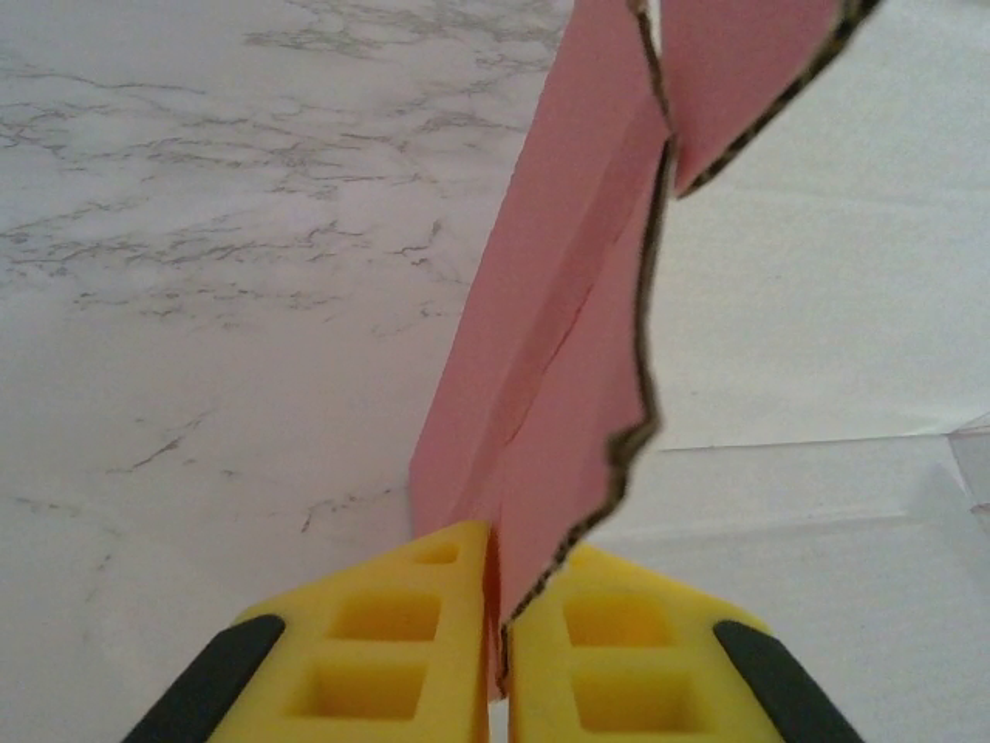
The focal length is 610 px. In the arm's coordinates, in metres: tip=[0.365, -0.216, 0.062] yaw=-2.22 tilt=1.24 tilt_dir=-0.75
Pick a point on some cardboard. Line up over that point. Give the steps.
Cardboard: at (542, 418)
Spot straight below the gripper: (499, 557)
Error right in the picture ≈ -0.004 m
Error up in the picture ≈ 0.005 m
Picture right, in the arm's axes = (cos(yaw), sin(yaw)) = (cos(-2.22), sin(-2.22)) = (-0.605, -0.797)
Picture up, in the arm's axes = (-sin(yaw), cos(yaw)) = (0.797, -0.605)
Move = error right × picture right + error up × picture up = -0.004 × (-0.605, -0.797) + 0.005 × (0.797, -0.605) = (0.006, 0.000) m
New position = tip + move = (0.365, -0.216) + (0.006, 0.000) = (0.371, -0.216) m
Distance to move = √(0.006² + 0.000²) = 0.006 m
Lined up to begin with (within 0.02 m)? 0.006 < 0.02, so yes
